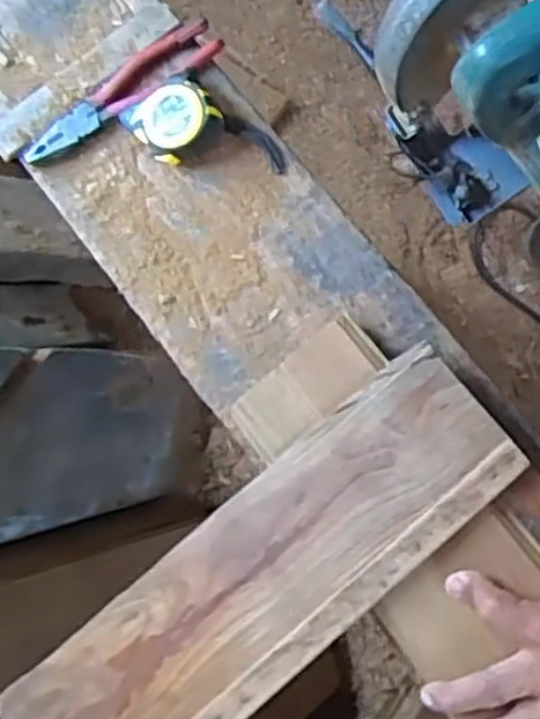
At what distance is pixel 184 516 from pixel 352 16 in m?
0.815

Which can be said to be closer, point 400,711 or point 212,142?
point 212,142

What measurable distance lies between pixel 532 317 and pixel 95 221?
2.526 ft

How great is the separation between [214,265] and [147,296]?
62 mm

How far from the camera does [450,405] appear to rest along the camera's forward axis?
1.910ft

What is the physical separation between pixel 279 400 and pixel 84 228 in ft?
0.766

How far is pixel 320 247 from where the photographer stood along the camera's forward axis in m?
0.654

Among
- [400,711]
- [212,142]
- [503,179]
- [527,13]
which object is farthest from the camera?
[400,711]

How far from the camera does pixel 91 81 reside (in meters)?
0.691

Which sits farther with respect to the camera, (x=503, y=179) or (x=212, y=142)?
(x=212, y=142)

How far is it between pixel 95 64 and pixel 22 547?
0.508 m

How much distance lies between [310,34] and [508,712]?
1042 mm

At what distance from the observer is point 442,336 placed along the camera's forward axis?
627 mm

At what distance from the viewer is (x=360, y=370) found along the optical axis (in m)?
0.609

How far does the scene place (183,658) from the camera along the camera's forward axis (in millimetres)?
620

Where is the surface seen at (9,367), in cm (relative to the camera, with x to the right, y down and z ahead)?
(-27.3, -0.1, 90.9)

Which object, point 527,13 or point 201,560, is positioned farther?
point 201,560

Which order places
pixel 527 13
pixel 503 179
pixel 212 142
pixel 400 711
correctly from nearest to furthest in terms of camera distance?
pixel 527 13, pixel 503 179, pixel 212 142, pixel 400 711

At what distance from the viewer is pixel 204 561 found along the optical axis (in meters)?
0.619

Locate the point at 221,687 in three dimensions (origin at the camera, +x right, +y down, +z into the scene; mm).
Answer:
(-28, 220, 614)

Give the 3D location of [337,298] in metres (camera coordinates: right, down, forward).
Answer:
(0.056, -0.052, 0.648)

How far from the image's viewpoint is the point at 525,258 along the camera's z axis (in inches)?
48.02

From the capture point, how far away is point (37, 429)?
0.938 metres
